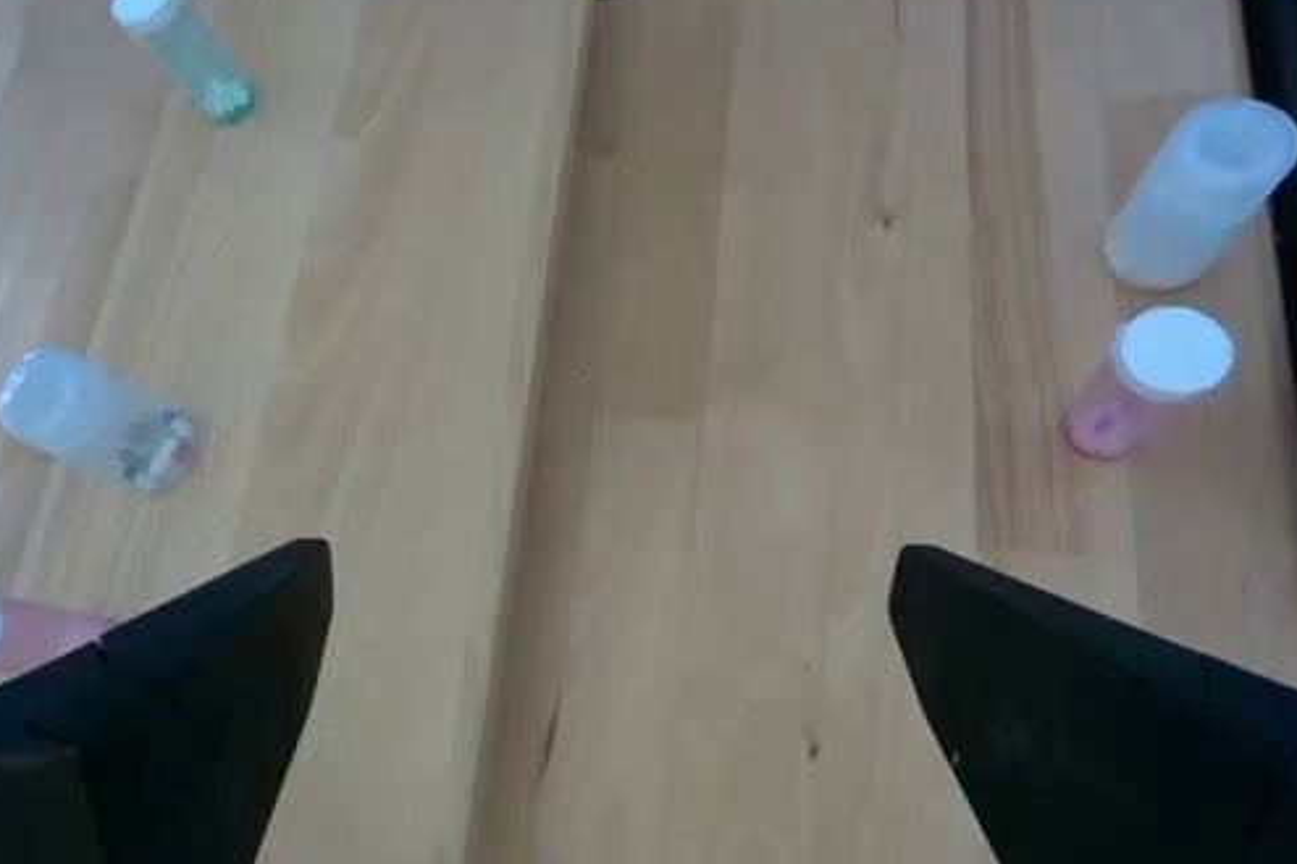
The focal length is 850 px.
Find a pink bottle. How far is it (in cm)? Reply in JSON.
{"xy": [1167, 366], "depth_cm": 23.2}
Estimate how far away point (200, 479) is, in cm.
31.9
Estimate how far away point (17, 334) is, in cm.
43.3
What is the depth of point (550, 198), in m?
0.322
